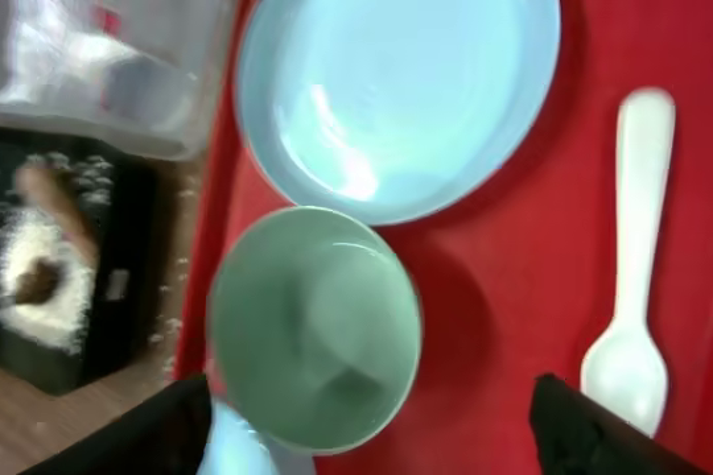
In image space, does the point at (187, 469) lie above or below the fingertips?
below

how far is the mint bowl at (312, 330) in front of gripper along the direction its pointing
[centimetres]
13.7 cm

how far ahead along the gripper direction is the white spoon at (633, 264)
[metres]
0.092 m

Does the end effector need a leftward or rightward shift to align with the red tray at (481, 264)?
right

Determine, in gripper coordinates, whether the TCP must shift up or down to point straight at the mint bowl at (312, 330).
down

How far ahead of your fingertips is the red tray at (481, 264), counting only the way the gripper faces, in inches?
4.8 in

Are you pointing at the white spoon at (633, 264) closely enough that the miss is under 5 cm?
no

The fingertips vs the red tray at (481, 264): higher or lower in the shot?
lower

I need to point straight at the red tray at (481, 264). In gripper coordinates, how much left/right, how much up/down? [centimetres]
right 5.6 cm / down 3.4 cm

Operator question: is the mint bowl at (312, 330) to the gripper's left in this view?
yes

